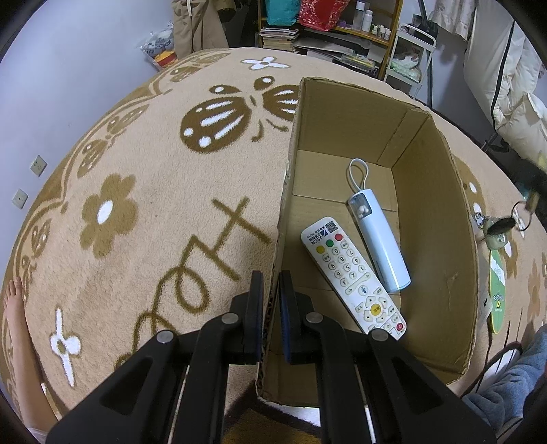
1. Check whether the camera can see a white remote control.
Yep.
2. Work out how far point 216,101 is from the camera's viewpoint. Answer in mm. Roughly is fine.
Around 293 mm.
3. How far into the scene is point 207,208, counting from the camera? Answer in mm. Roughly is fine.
Around 222 mm.
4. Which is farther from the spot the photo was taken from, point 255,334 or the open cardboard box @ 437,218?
The open cardboard box @ 437,218.
